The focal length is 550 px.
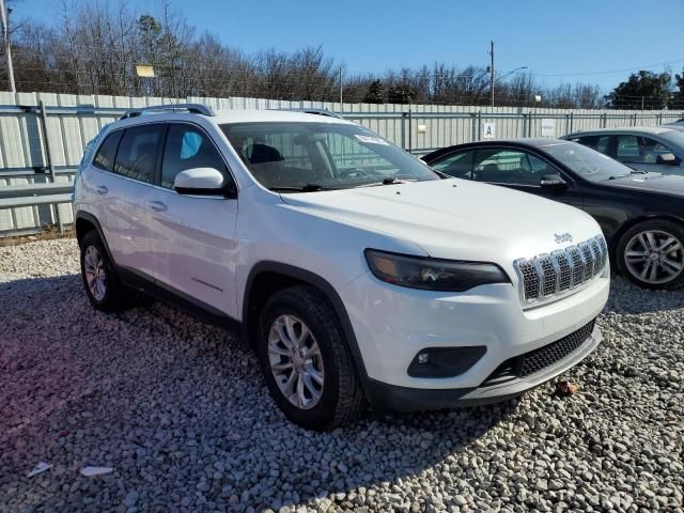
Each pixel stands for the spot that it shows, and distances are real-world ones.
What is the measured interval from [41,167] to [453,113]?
10482 millimetres

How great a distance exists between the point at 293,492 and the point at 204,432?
2.50 feet

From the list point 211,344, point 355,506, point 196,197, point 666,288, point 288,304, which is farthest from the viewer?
point 666,288

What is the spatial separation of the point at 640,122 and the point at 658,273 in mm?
21385

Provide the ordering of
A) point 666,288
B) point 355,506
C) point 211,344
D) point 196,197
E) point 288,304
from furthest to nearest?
1. point 666,288
2. point 211,344
3. point 196,197
4. point 288,304
5. point 355,506

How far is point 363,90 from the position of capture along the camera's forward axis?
32.4m

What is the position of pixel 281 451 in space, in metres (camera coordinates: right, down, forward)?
(-0.32, 1.02, 2.89)

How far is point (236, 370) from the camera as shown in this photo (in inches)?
152

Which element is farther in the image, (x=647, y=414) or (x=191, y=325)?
(x=191, y=325)

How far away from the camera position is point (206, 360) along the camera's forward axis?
405 centimetres

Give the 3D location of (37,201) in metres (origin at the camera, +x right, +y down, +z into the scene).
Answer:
(-4.73, -0.86, 8.59)

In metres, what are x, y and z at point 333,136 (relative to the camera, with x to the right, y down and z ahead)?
(-0.06, -0.90, 4.12)

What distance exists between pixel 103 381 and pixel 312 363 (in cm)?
171

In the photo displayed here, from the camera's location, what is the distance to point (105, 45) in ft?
62.2

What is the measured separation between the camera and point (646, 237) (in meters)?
5.59

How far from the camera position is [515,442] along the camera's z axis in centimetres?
294

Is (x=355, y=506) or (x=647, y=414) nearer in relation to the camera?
(x=355, y=506)

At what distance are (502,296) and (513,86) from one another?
45.9 m

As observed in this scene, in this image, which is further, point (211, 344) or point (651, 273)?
point (651, 273)

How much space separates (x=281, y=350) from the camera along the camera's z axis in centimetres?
316

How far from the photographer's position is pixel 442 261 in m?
2.52

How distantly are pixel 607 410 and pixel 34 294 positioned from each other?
18.1 ft

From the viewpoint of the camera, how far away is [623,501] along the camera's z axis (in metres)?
2.48
